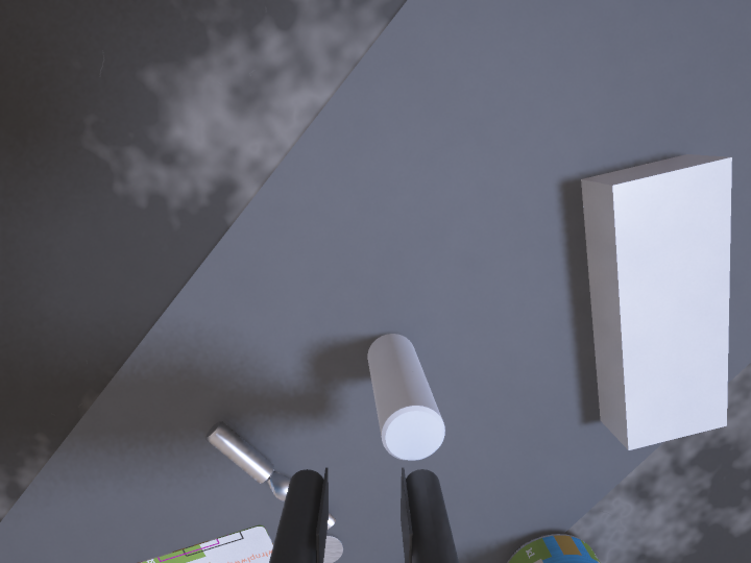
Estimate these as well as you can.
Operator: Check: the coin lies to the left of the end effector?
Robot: yes
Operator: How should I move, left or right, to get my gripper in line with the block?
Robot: right
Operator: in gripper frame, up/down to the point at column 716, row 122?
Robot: 12.7 cm up
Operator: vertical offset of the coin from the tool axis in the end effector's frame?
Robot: 8.3 cm down
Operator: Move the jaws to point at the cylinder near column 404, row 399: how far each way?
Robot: 1.3 cm right, 3.0 cm up
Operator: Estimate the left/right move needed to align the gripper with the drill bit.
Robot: 5.2 cm left
